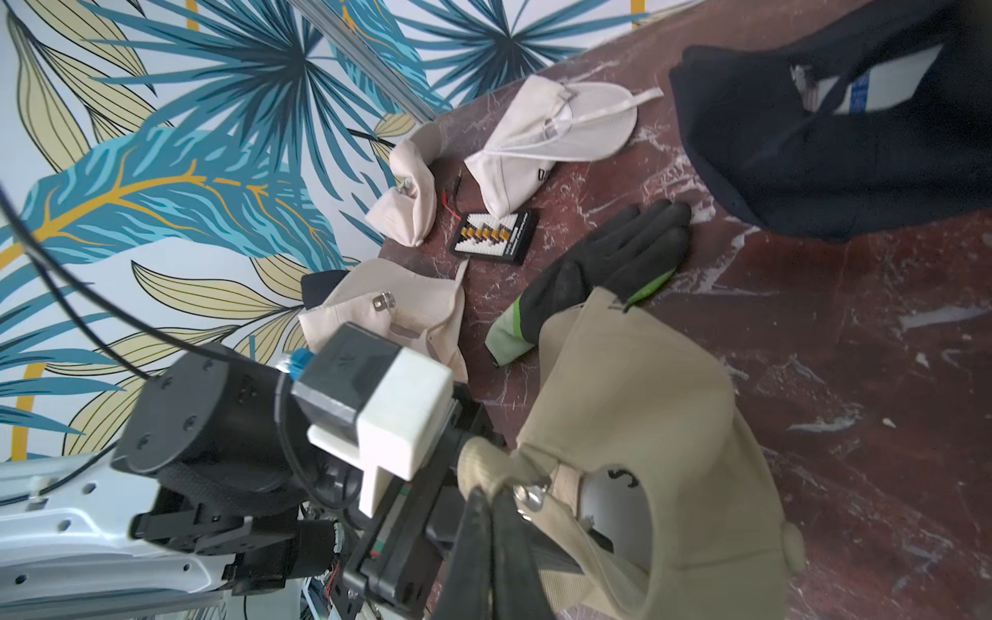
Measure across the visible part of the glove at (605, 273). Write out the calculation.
True size ≈ 23.7 cm
Edge pixels: (492, 356), (690, 213)
Size in the image = √((690 − 492)² + (356 − 213)²) = 244 px
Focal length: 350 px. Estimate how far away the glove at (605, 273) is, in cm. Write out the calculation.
Distance = focal length × true size / size in the image = 350 × 23.7 / 244 = 34.0 cm
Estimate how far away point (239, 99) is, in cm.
61.6
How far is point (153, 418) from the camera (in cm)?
16.7
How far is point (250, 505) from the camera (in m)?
0.186
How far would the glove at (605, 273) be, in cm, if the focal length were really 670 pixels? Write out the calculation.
Distance = focal length × true size / size in the image = 670 × 23.7 / 244 = 65.1 cm
